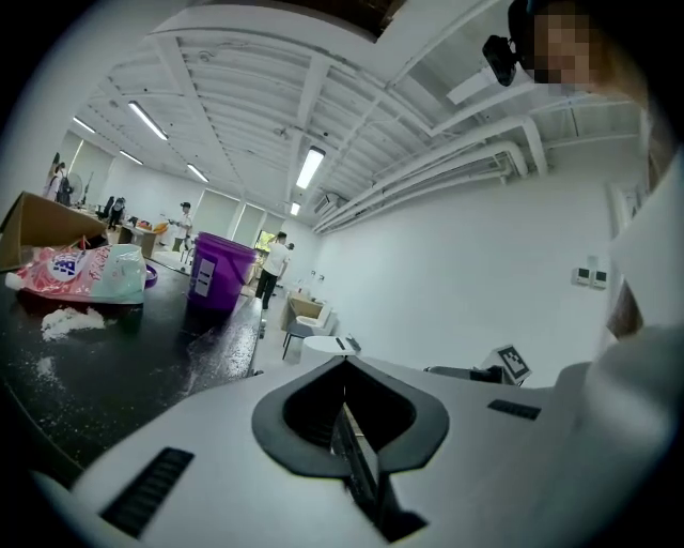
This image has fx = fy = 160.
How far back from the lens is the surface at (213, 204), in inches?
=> Relative to the camera, the surface at (213, 204) sits at a depth of 134.4 inches.
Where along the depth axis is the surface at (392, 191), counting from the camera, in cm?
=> The distance from the camera to the surface at (392, 191) is 181.9 centimetres.
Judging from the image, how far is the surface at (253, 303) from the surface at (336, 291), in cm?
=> Straight-line distance, the surface at (253, 303) to the surface at (336, 291): 263.2 centimetres.
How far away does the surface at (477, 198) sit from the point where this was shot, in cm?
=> The z-distance from the camera to the surface at (477, 198) is 109.3 centimetres.
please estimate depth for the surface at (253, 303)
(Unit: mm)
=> The surface at (253, 303) has a depth from the camera of 479 millimetres.
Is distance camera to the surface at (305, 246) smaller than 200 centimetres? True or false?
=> False
